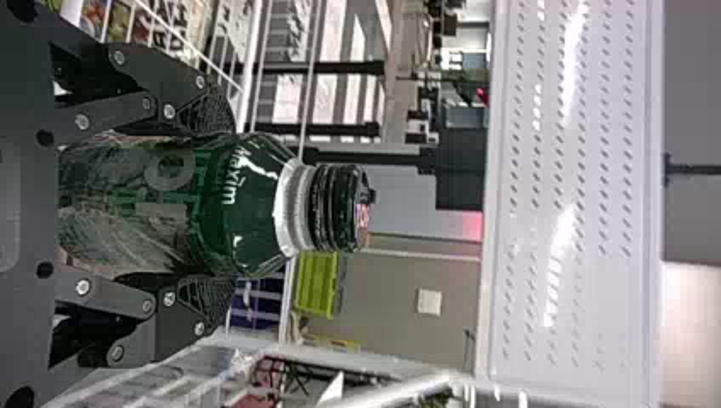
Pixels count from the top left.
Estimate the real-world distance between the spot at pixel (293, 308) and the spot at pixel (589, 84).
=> Straight-line distance, the spot at pixel (293, 308) to the spot at pixel (589, 84): 67.2 inches.
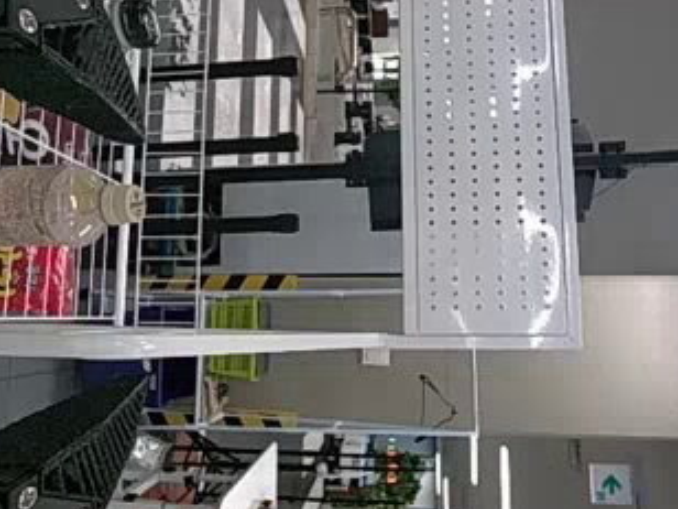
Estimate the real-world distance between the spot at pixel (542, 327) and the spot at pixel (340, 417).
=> Straight-line distance, the spot at pixel (542, 327) to the spot at pixel (340, 417): 69.3 inches.
